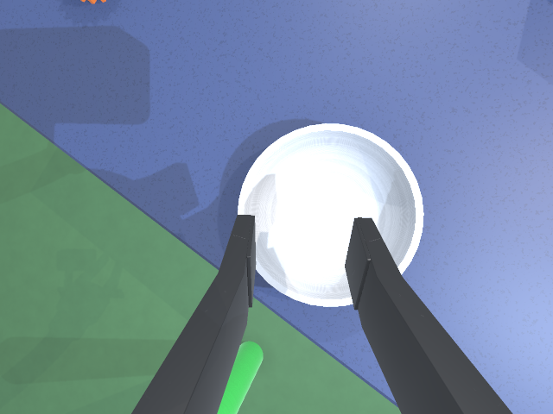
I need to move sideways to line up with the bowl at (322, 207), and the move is 1.4 cm right.
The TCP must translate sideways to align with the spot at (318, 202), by 1.2 cm right.
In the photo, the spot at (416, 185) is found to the right of the gripper.
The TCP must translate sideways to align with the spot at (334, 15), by 2.0 cm right.
